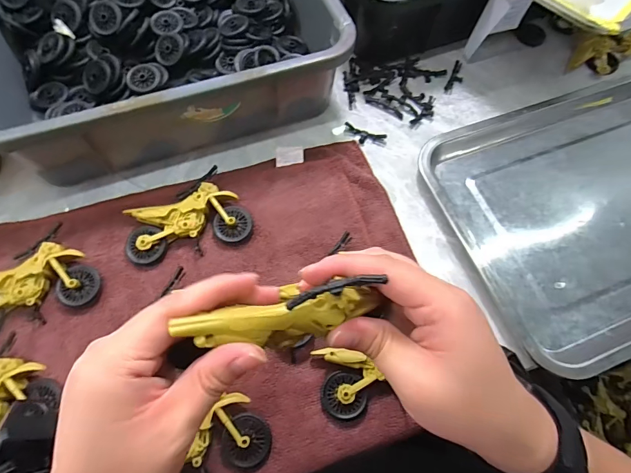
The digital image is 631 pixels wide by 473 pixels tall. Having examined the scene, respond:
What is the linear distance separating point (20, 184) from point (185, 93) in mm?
217

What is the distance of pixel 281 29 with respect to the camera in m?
0.490

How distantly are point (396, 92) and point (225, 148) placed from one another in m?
0.215

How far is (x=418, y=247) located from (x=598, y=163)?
23.7 cm

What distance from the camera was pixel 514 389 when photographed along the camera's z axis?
188 mm

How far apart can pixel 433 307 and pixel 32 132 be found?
34.2cm

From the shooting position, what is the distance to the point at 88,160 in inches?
14.73

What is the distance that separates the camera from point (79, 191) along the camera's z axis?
39.6 cm

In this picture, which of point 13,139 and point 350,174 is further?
point 350,174

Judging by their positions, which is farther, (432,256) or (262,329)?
(432,256)

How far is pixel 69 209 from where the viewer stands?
1.272 ft

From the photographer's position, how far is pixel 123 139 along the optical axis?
0.369 meters

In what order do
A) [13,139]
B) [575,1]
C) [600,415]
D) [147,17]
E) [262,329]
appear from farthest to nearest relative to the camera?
[600,415]
[147,17]
[575,1]
[13,139]
[262,329]

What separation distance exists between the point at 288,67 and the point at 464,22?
25.5cm

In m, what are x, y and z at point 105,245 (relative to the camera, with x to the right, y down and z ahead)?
(-0.204, 0.008, 0.365)

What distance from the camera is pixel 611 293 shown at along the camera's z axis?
15.00 inches

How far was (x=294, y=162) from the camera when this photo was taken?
41.2 cm

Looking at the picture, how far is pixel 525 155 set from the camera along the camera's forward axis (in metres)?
0.436

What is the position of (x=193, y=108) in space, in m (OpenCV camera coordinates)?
(-0.119, -0.124, 0.366)

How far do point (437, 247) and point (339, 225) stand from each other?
0.337ft

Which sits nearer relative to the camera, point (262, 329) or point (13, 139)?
point (262, 329)

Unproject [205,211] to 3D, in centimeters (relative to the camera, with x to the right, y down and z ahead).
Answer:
(-10.9, -2.5, 37.3)

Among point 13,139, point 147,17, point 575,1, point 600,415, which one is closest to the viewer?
point 13,139
